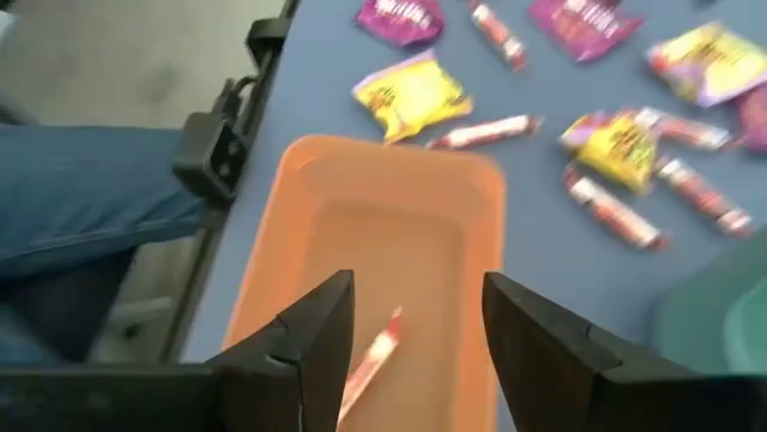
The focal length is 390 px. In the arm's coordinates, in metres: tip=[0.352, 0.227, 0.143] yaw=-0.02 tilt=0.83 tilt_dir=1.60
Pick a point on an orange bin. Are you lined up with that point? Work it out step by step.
Orange bin: at (396, 228)
Where the gripper would land if lowered vertically: (417, 353)
Gap right in the image ≈ -0.013 m
Gap up in the image ≈ 0.084 m
Image right, in the arm's axes = (cos(yaw), sin(yaw)) = (cos(-0.02), sin(-0.02)) = (1.000, -0.020)
Image up, in the arm's axes = (-sin(yaw), cos(yaw)) = (0.020, 1.000)
Move = gap right × image right + gap up × image up = -0.013 × (1.000, -0.020) + 0.084 × (0.020, 1.000) = (-0.011, 0.084) m
Goal = tip + move = (0.352, 0.227) + (-0.011, 0.084) = (0.341, 0.311) m
Distance to move = √((-0.011)² + 0.084²) = 0.085 m
Lined up (within 0.02 m)? 0.085 ≥ 0.02, so no
